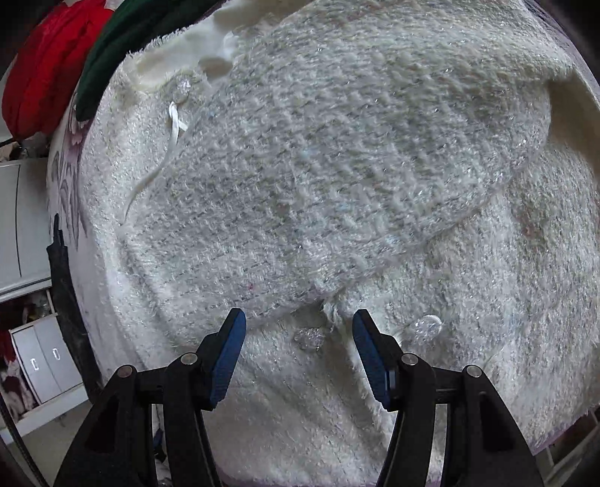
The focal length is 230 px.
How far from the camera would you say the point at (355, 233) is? 114 mm.
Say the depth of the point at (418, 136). 100 mm.
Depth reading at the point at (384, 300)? 115 mm.
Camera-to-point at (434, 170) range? 100 mm.
